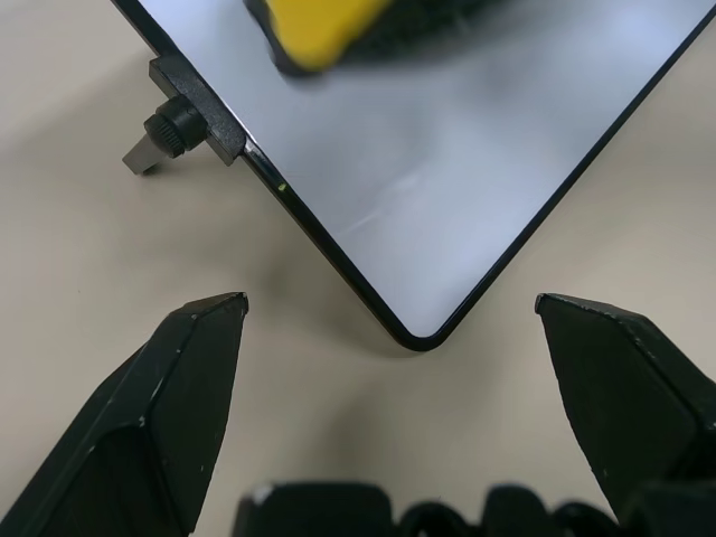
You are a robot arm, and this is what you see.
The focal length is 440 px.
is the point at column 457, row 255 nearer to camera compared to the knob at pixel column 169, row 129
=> no
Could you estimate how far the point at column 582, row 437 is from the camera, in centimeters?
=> Approximately 8.5 cm.
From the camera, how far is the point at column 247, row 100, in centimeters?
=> 11.5 cm, roughly.
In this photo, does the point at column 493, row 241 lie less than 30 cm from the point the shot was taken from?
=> yes
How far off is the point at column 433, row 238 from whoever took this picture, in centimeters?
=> 13.1 cm or so.
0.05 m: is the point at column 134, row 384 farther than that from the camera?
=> yes
